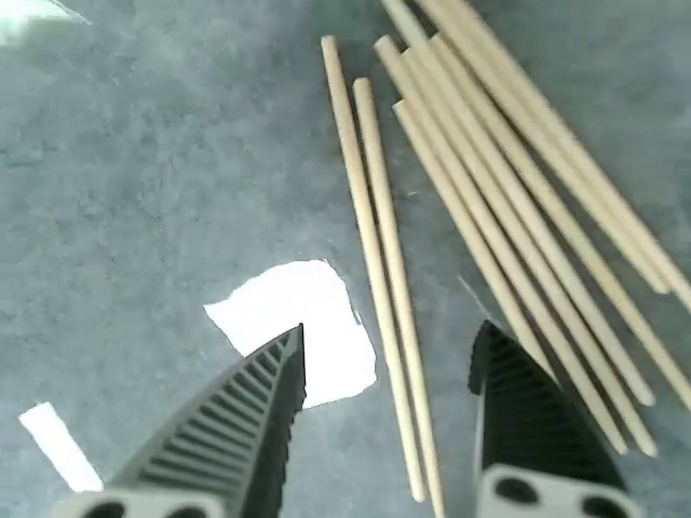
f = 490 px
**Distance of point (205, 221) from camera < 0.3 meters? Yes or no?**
Yes.

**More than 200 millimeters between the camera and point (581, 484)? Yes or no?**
No.

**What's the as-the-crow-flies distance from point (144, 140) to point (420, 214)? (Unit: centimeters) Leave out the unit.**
10.5

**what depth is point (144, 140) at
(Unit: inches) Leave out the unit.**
7.0

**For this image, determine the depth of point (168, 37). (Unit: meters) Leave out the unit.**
0.168

